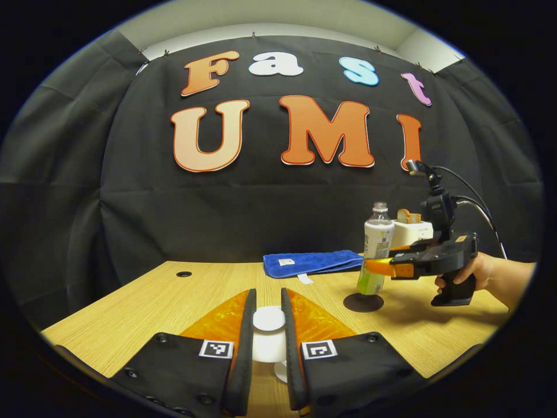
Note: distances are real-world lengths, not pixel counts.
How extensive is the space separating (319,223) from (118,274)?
90.7cm

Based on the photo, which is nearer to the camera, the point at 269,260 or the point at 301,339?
the point at 301,339

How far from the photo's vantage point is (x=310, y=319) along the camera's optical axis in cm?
9.7

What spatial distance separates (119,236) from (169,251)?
24.0 centimetres

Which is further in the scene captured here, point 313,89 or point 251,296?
point 313,89

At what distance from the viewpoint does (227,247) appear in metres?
0.68

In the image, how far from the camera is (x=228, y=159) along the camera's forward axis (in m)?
0.64

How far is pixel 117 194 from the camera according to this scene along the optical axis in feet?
1.76

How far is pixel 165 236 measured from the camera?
62.9 centimetres

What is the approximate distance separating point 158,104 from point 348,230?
1.00 meters

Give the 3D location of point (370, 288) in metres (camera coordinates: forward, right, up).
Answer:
(0.333, 0.203, -0.191)

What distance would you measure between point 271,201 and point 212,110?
47.8 cm

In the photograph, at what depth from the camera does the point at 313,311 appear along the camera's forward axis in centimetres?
10.7

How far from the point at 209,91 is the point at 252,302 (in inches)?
32.88

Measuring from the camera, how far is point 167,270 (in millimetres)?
561

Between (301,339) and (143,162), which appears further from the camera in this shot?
(143,162)

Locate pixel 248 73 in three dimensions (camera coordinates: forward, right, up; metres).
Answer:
(0.592, -0.116, 0.669)

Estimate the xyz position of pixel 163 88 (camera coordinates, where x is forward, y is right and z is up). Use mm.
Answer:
(546, -501, 632)

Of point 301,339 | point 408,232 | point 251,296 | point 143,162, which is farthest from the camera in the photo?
point 143,162

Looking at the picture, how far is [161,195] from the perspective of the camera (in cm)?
60.8

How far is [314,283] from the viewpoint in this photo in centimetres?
50.9

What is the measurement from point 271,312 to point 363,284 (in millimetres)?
324

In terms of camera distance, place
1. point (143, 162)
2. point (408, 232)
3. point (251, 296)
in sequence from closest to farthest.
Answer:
point (251, 296) → point (408, 232) → point (143, 162)
